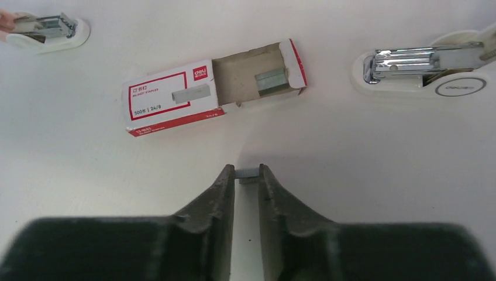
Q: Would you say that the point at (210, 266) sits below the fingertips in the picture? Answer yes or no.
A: Yes.
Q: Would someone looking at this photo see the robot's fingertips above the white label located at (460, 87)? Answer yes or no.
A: No.
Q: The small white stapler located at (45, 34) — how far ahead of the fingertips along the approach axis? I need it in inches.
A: Close to 5.3 in.
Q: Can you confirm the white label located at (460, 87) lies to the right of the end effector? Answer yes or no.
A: Yes.
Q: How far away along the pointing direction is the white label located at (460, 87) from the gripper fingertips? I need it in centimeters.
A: Looks like 2.8 cm.
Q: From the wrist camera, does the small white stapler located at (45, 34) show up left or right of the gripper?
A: The answer is left.
